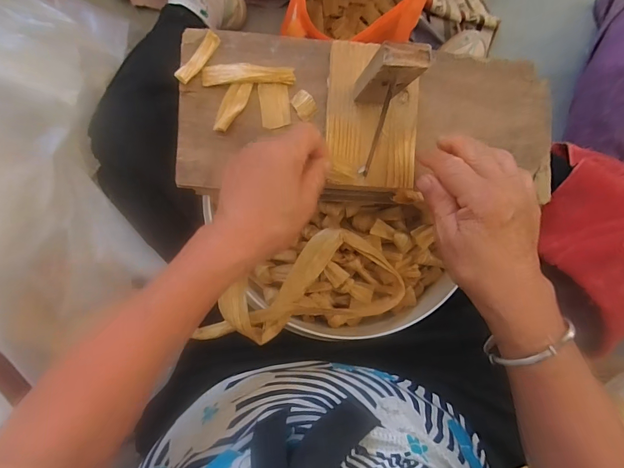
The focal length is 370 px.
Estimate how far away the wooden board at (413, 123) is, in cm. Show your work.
Edge pixels: (178, 112), (551, 121)
Actual size ~ 37.1 cm
Apparent size = sqrt((551 - 178)**2 + (121 - 112)**2) = 373 px
Distance from the camera = focal length * actual size / apparent size = 370 * 37.1 / 373 = 36.8 cm
